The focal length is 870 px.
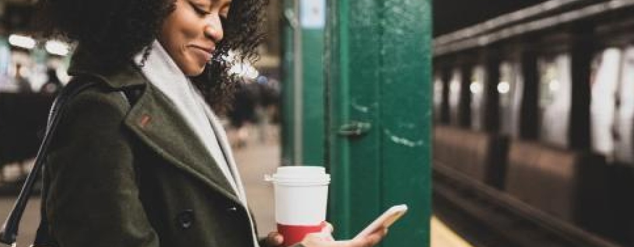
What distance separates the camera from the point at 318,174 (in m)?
1.66

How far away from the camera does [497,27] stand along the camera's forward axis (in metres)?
18.3

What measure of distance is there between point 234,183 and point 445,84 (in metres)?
32.6

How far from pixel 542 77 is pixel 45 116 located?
37.0ft

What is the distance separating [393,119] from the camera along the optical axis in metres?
3.60

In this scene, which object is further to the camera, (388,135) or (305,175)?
(388,135)

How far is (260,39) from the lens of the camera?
1984 millimetres

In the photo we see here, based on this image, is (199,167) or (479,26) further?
(479,26)

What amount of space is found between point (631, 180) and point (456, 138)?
28.7 ft

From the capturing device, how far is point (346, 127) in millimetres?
3614

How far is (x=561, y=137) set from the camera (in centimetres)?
1826

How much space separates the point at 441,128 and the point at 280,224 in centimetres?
2392

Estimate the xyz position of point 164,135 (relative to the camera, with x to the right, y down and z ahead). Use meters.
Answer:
(-0.25, 0.02, 1.42)

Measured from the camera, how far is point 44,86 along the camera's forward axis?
11.1m

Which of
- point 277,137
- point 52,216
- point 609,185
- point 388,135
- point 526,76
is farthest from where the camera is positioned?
point 277,137

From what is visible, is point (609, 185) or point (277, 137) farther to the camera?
point (277, 137)

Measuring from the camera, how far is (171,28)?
1561mm

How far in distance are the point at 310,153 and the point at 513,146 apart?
7913 millimetres

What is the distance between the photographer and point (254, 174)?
46.6 feet

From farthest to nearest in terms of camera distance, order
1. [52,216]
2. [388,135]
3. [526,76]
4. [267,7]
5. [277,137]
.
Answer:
[277,137], [526,76], [388,135], [267,7], [52,216]

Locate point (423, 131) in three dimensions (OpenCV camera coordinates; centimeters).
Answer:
(44, 3, 360)

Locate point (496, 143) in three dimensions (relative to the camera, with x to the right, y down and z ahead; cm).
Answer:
(383, 44, 1848)

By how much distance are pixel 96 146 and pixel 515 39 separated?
58.8ft
